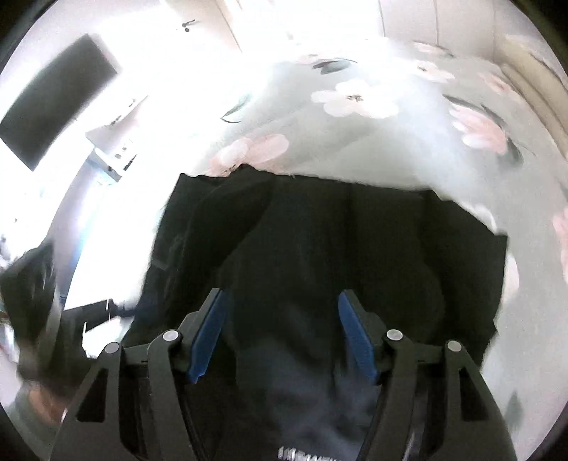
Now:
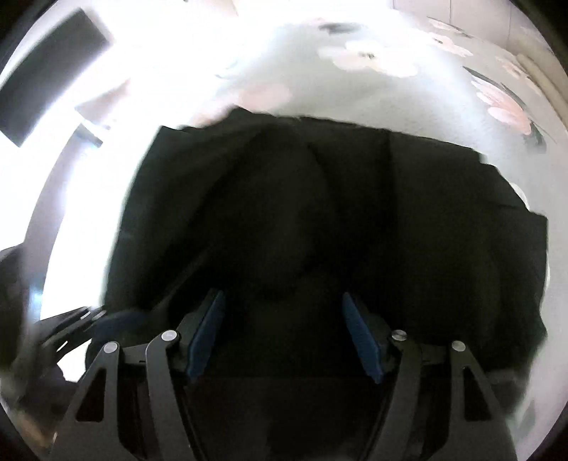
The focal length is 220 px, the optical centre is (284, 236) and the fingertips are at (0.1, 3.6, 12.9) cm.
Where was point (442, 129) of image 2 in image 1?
[415, 167]
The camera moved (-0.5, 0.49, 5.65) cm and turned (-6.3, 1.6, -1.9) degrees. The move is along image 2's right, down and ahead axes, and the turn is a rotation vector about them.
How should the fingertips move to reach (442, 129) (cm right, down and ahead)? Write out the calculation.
In image 1: (415, 167)
Lens distortion: too large to triangulate
Depth ≈ 15.7 cm
Right of the camera ≈ 15.6 cm
Down from the camera ≈ -10.5 cm
Offset = (right, down, depth) − fingertips = (15.6, -10.5, 15.7) − (0.1, 3.6, 12.9) = (15.5, -14.1, 2.8) cm
Between the fingers? no
